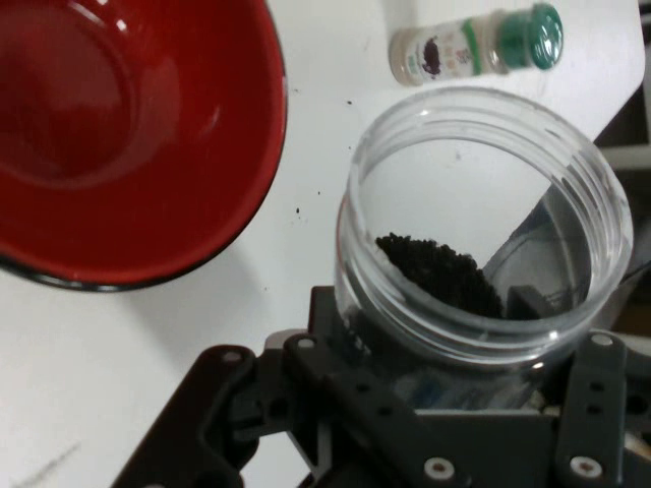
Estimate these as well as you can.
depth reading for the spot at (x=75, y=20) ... 25.9 cm
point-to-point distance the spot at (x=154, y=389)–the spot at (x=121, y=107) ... 13.6 cm
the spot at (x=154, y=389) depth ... 30.5 cm
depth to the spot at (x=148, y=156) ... 28.1 cm
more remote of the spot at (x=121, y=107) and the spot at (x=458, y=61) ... the spot at (x=458, y=61)
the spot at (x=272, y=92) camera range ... 27.0 cm
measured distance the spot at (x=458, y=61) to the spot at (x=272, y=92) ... 15.8 cm
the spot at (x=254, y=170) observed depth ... 26.7 cm
